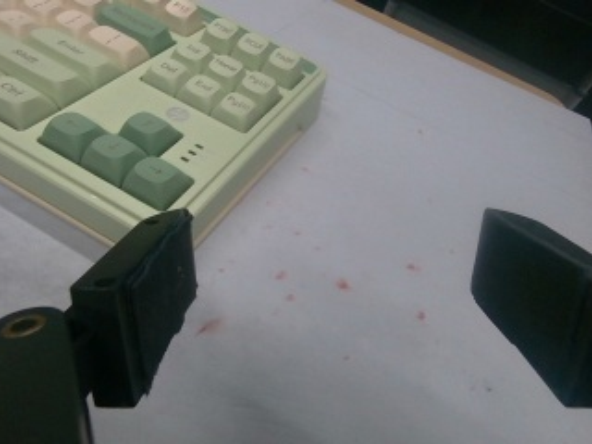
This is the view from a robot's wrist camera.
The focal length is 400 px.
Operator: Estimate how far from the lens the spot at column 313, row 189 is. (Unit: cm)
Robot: 21
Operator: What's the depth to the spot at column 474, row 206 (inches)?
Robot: 9
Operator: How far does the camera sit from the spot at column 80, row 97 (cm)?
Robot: 17
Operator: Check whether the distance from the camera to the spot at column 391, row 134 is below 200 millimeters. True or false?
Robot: false
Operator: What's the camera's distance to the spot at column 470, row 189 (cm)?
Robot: 25
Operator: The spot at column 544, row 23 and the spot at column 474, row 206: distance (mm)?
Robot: 1442
